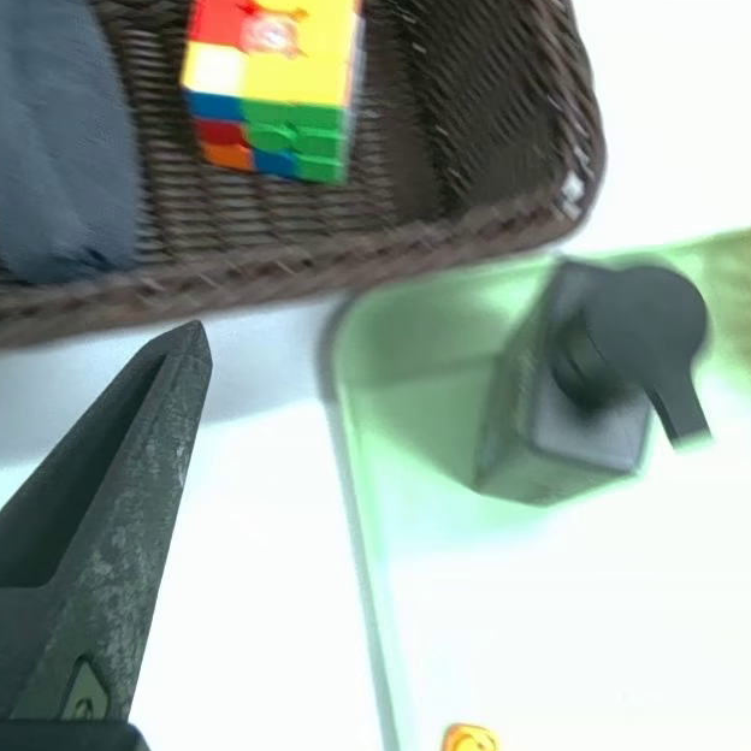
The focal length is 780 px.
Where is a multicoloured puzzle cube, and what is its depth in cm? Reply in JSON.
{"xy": [273, 36], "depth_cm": 27.7}
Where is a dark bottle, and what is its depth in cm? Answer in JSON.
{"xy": [601, 353], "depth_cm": 18.5}
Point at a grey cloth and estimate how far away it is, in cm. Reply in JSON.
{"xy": [43, 102], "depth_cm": 27.2}
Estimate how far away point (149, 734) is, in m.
0.28
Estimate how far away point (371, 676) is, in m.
0.29
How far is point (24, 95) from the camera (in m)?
0.27
